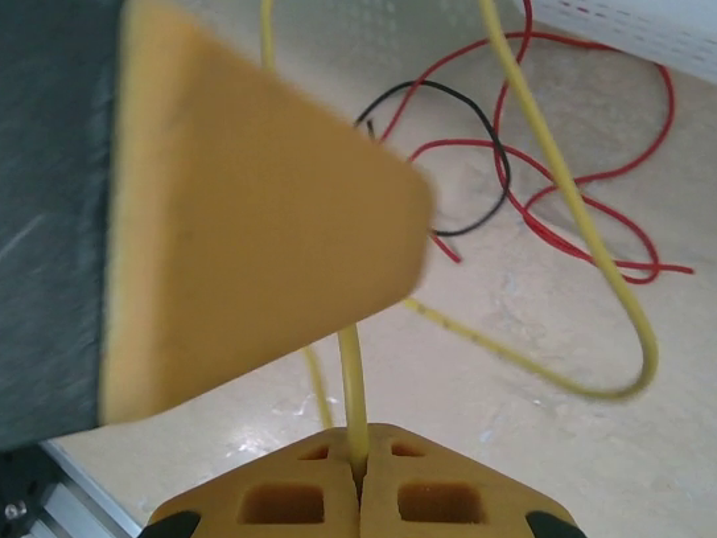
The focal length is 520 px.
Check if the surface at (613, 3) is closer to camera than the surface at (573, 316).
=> yes
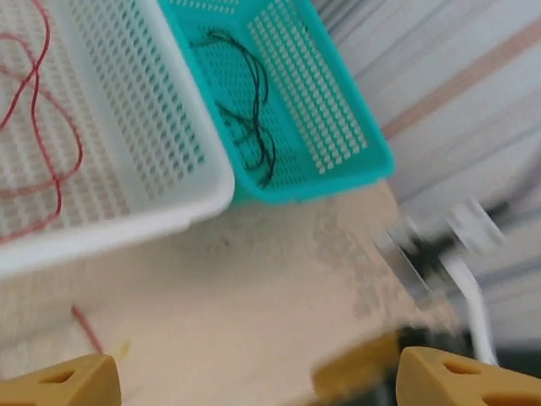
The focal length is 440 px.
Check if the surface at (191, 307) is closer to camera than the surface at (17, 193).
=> no
